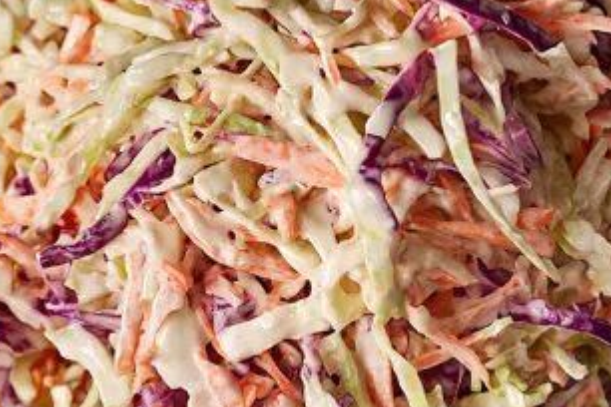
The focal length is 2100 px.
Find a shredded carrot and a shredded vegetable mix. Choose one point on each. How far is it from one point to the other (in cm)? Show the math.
Shredded carrot: at (288, 158), depth ≈ 41.9 cm
Shredded vegetable mix: at (290, 230), depth ≈ 41.8 cm
Gap across the image ≈ 1.4 cm
Depth gap = 41.9 − 41.8 = 0.1 cm
Distance = √(gap across the image² + depth gap²) = √(1.4² + 0.1²) = 1.4 cm
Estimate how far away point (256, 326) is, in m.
0.420
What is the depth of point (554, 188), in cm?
43.1
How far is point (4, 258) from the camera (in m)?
0.444
